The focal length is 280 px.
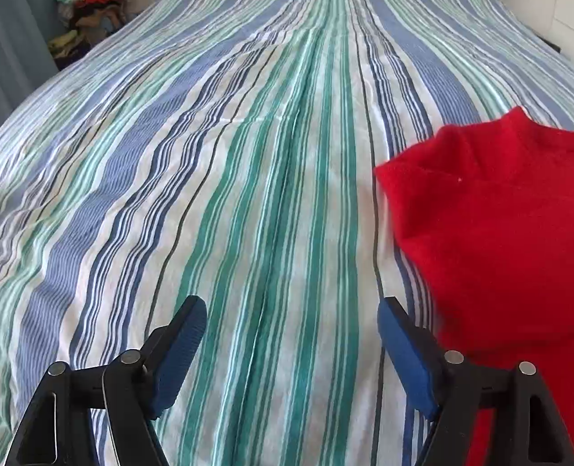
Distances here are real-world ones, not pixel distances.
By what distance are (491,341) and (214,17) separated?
0.880m

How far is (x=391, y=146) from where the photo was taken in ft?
0.631

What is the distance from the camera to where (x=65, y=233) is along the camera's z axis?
6.92 inches

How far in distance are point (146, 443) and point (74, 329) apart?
13.5 cm

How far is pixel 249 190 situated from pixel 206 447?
0.493ft

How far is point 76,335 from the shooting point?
5.01 inches

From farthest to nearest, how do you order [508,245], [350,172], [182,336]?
[350,172] → [508,245] → [182,336]

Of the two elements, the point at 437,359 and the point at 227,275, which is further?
the point at 227,275

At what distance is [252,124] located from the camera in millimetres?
217

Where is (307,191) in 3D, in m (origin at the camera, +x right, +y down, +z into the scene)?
(0.013, -0.026, 0.175)

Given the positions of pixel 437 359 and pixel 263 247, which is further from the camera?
pixel 263 247

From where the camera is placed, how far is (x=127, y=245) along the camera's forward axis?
15.9 cm

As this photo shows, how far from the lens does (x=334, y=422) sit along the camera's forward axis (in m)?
0.101

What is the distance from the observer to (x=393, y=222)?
0.160 metres

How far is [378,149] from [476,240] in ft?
0.316

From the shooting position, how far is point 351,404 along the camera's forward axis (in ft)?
0.344

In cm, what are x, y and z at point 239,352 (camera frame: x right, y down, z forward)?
(-2.2, 5.6, 12.2)

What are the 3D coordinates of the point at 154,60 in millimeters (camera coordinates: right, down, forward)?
(-228, -294, 372)

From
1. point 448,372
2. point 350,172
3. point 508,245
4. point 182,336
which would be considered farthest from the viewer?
point 350,172

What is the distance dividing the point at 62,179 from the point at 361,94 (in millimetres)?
326

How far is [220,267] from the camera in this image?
0.148m

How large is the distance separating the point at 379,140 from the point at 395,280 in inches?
4.42

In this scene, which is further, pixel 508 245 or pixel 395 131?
pixel 395 131
